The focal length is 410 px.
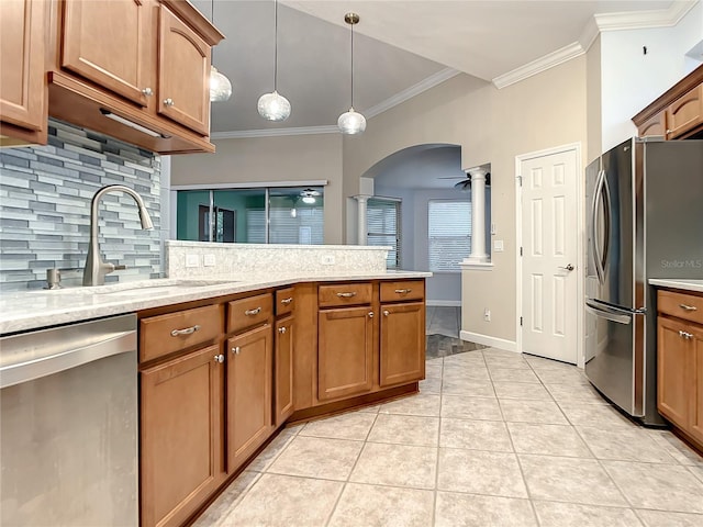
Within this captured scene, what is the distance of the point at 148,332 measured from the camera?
119cm

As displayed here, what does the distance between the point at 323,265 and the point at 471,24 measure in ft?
7.78

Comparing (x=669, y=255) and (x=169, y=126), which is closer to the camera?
(x=169, y=126)

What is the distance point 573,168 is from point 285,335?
309 cm

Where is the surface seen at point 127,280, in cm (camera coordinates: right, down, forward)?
(-109, 8, 200)

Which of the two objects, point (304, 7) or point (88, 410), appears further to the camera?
point (304, 7)

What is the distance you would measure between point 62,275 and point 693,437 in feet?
9.74

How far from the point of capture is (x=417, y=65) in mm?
4754

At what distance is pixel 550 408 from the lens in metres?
2.65

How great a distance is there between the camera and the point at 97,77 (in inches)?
55.6

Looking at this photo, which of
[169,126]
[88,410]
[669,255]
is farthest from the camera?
[669,255]

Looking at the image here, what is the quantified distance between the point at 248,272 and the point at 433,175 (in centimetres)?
567

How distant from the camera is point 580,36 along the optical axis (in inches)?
138

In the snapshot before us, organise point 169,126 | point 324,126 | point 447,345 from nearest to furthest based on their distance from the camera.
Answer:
point 169,126
point 447,345
point 324,126

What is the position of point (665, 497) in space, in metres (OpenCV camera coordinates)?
(1.27, 0.95, 1.66)

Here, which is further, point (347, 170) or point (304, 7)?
point (347, 170)

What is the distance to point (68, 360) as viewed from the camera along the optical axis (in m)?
0.93

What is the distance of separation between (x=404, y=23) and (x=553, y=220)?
2228 millimetres

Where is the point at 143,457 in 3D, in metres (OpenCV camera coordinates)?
(-0.59, 0.55, 1.17)

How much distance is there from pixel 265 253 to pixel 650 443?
98.4 inches

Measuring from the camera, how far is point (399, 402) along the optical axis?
2.77m

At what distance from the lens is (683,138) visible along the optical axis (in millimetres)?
2619

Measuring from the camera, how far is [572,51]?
3668mm
